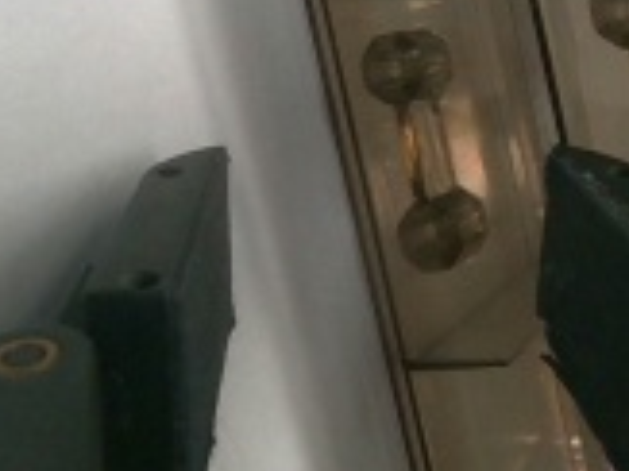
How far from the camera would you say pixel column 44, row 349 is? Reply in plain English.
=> Estimated at 65 millimeters.
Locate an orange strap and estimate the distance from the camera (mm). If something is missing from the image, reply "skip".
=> skip
